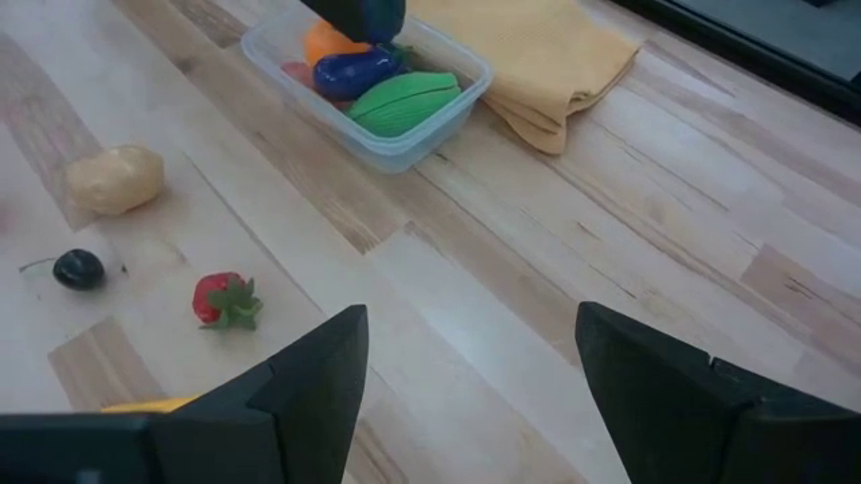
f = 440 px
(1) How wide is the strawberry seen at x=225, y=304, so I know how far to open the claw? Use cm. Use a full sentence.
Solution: To grasp the strawberry seen at x=225, y=304, the gripper must open about 3.6 cm.
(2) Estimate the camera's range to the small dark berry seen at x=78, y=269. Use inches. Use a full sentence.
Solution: In this image, the depth of the small dark berry seen at x=78, y=269 is roughly 10.3 in.
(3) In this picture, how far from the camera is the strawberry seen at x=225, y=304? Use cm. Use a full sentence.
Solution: Relative to the camera, the strawberry seen at x=225, y=304 sits at a depth of 24.7 cm.
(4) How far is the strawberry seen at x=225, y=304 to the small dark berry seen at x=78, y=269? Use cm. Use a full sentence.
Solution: Measured in 3D, the distance from the strawberry seen at x=225, y=304 to the small dark berry seen at x=78, y=269 is 9.9 cm.
